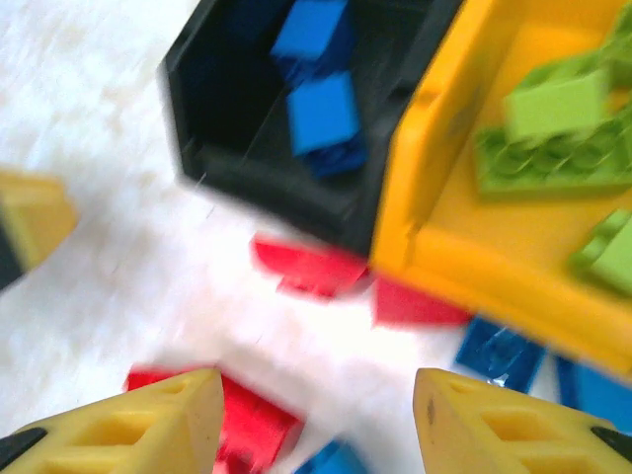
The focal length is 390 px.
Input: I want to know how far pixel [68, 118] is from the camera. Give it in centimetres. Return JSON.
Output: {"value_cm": 31.9}
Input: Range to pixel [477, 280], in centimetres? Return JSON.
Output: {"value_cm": 15.4}
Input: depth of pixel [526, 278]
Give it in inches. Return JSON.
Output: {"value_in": 5.7}
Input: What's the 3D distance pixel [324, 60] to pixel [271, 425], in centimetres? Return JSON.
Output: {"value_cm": 19.4}
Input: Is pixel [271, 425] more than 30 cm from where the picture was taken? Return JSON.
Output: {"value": false}
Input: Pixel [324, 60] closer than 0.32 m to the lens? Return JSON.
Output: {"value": true}
